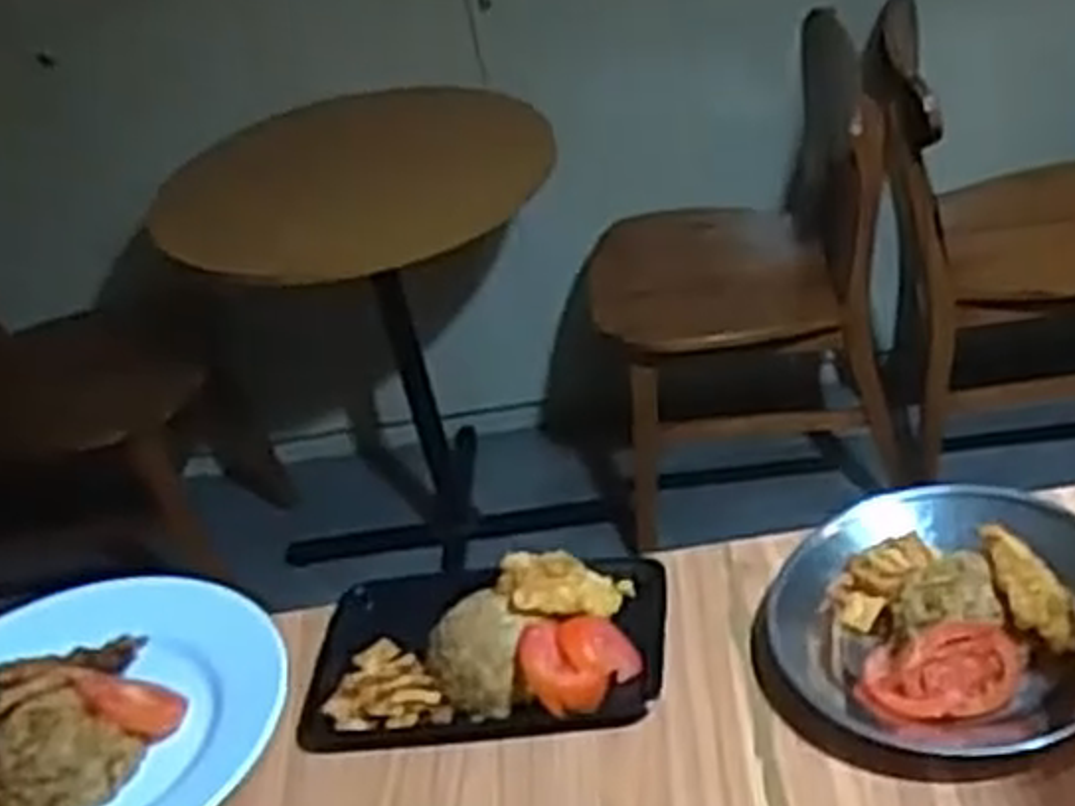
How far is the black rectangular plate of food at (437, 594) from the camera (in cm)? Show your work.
Edge pixels: (312, 672), (666, 642)
True size ~ 21.5 cm
Size in pixels = sqrt((666 - 312)**2 + (672 - 642)**2) = 355 px
Focal length ~ 1430 px
Distance from the camera = focal length * true size / size in pixels = 1430 * 21.5 / 355 = 86.6 cm
